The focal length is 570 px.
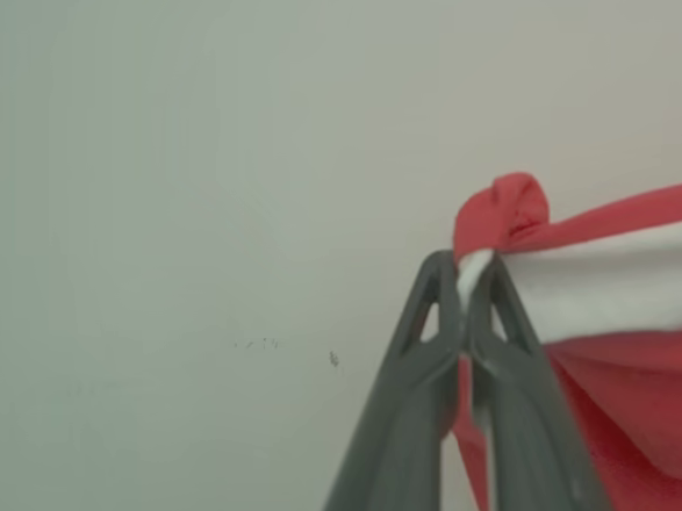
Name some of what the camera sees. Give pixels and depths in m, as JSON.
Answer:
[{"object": "pale wall", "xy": [43, 100], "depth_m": 0.246}]

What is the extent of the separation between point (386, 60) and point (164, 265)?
0.139 meters

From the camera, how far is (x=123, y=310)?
272 mm

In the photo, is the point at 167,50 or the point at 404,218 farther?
the point at 404,218

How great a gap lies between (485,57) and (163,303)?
19.4 cm

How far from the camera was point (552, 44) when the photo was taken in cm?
27.7

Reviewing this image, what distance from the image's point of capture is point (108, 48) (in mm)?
245

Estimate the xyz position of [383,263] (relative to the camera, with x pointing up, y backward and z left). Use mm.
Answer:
(-4, -290, -23)

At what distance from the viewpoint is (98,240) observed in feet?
0.863

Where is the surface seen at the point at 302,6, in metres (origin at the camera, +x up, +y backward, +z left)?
(0.110, -0.253, 0.016)

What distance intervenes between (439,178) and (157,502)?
0.216 metres

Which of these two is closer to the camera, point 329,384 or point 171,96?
point 171,96

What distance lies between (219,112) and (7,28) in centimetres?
8.3

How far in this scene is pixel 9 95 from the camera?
24.4cm

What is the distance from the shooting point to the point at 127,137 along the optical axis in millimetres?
255

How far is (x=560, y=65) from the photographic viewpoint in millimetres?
280

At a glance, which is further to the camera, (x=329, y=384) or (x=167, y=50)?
(x=329, y=384)

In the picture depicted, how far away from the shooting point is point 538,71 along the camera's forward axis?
279 millimetres
